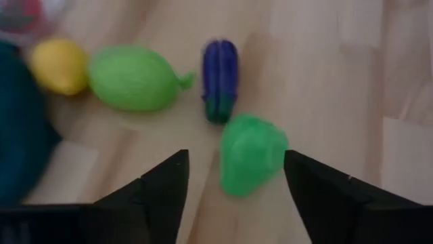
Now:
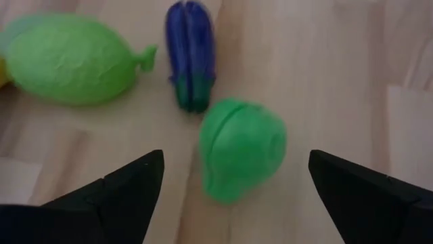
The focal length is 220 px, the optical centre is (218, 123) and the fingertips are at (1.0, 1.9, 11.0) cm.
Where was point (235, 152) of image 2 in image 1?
[246, 156]
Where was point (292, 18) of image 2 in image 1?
[305, 55]
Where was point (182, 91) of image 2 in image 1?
[210, 106]
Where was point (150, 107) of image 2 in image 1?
[185, 117]
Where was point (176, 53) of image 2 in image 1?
[209, 78]
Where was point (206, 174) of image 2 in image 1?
[223, 173]
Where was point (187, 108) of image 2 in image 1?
[213, 120]
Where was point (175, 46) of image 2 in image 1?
[209, 72]
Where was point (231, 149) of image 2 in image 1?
[243, 154]
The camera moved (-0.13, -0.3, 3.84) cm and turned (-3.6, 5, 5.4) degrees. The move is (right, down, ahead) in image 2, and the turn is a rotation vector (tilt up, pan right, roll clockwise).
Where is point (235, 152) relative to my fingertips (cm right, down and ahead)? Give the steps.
In image 1: (246, 156)
Lens distortion: small
Corrected for the turn = (246, 156) rotated by (3.6, -5, -5.4) degrees = (229, 140)
Disparity in y = 140 - 152 = -12 px
Pixels from centre = 140 - 123 = 17 px
Depth = (focal length · move down - pixels from centre · move ahead) / disparity = (220 · (-0.3) - 17 · 3.84) / (-12) = (-66 - 65.28) / (-12) = -131.28 / (-12) = 10.9 cm
Right of the camera = (x - centre x) · depth / focal length = (235 - 218) · 10.9 / 220 = 0.8 cm
Down from the camera = (y - centre y) · depth / focal length = (152 - 123) · 10.9 / 220 = 1.4 cm
Offset = (right, down, depth) - fingertips = (0.8, 1.4, 10.9) - (1.0, 1.9, 11.0) = (-0.2, -0.5, -0.1) cm
Would the fingertips close on that exact spot? yes
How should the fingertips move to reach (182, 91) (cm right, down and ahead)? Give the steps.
In image 1: (210, 106)
Lens distortion: small
Corrected for the turn = (210, 106) rotated by (3.6, -5, -5.4) degrees = (188, 94)
Disparity in x = 188 - 182 = 6 px, too small to triangulate
Depth ≈ 13.3 cm
Right of the camera = (x - centre x) · depth / focal length = (182 - 218) · 13.3 / 220 = -2.2 cm
Down from the camera = (y - centre y) · depth / focal length = (91 - 123) · 13.3 / 220 = -1.9 cm
Offset = (right, down, depth) - fingertips = (-2.2, -1.9, 13.3) - (1.0, 1.9, 11.0) = (-3.2, -3.8, 2.3) cm
Would the fingertips close on that exact spot? no
